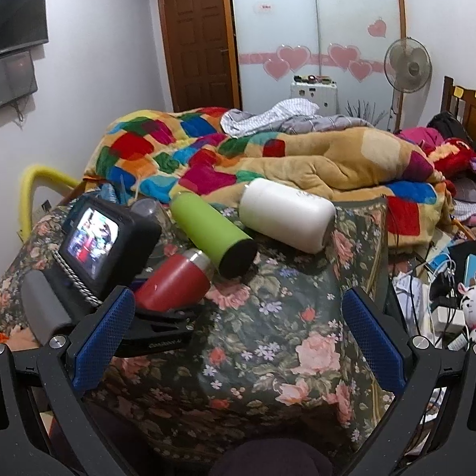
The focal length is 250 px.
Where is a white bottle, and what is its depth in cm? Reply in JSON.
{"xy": [298, 218], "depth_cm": 33.1}
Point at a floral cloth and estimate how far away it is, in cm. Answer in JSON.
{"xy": [274, 361], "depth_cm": 25.3}
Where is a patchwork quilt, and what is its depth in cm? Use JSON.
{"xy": [153, 153], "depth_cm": 88.6}
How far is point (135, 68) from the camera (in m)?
2.08
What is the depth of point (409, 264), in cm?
51.5
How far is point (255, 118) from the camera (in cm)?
109.8
